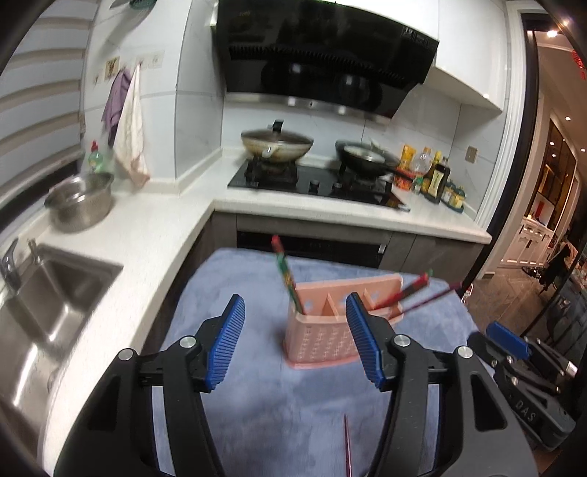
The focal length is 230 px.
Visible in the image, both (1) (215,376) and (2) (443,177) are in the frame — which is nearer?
(1) (215,376)

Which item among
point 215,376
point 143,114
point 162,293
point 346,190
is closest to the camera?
point 215,376

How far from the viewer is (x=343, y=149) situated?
3.055 ft

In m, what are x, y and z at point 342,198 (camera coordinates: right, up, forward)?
(0.192, 0.156, 0.868)

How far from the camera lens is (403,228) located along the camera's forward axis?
805 millimetres

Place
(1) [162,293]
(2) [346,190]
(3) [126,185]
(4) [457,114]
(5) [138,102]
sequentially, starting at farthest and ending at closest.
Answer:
(4) [457,114] → (2) [346,190] → (3) [126,185] → (5) [138,102] → (1) [162,293]

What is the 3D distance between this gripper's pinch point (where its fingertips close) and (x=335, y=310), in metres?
0.223

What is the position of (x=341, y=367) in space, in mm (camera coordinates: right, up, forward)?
(82, -226, 343)

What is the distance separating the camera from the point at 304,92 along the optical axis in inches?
37.51

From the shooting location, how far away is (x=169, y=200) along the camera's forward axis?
67.2 cm

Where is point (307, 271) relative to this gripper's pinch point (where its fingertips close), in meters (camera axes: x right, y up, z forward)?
(0.035, -0.049, 0.432)

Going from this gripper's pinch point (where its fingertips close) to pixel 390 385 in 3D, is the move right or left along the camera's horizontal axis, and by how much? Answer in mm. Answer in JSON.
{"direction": "right", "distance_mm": 33}

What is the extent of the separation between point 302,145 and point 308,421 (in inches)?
35.37

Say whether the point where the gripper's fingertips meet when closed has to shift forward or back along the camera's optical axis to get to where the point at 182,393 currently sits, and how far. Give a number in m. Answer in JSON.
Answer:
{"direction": "back", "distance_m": 0.080}

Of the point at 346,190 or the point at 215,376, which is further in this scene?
the point at 346,190

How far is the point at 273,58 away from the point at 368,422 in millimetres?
1228

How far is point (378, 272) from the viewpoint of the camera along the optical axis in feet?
1.938

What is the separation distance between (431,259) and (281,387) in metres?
0.913

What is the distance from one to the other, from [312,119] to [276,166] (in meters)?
0.400

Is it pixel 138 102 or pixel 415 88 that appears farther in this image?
pixel 415 88

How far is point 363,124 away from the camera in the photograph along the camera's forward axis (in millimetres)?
1128

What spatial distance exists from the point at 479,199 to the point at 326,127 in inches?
38.18

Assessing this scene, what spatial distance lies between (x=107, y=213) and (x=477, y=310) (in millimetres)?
2568

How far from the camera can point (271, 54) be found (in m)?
0.735

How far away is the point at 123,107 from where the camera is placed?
48.4cm

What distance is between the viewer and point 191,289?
0.464 metres

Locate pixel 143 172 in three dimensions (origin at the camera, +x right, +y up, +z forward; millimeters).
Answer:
(-516, 225, 626)
